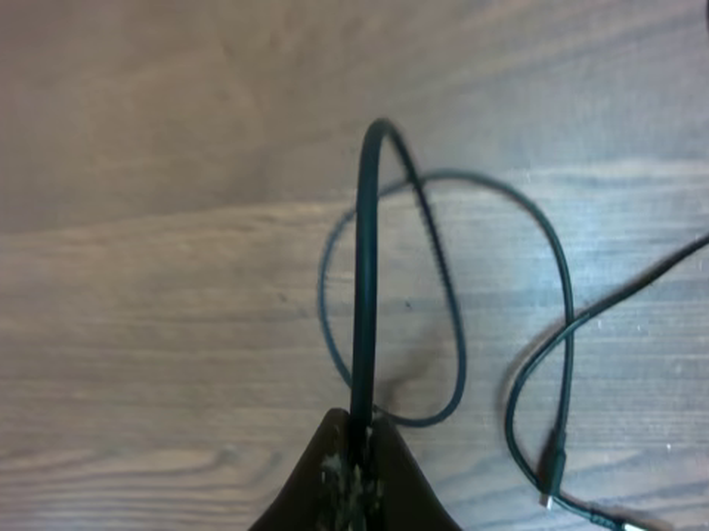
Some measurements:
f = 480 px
Q1. Along the viewing direction, how far away is the surface at 576,306 (inches)? Digits only.
A1. 10.6

Q2. How far into the scene is the surface at 576,188, counting from the camera (inches)? Digits only.
A2. 10.9

Q3. So which is further, the surface at 340,457 or the surface at 138,171?
A3. surface at 138,171

Q4. Figure out whether the surface at 451,506 or the surface at 52,151 is nearer the camera.
A4. surface at 451,506

Q5. Less than 30 in between the lens and the surface at 164,164? True or false?
A5. true

